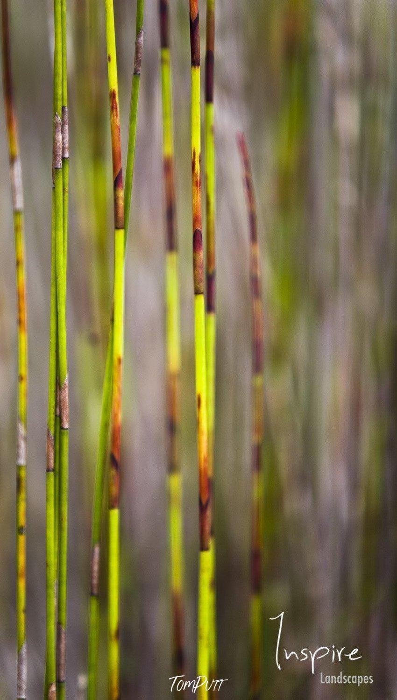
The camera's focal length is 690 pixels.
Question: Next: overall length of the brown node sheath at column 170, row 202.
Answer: It's 1.5 inches long.

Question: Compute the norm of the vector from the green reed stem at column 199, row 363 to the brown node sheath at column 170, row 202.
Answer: approx 3.0 inches

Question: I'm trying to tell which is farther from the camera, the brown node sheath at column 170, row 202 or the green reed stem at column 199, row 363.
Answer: The farther one is the brown node sheath.

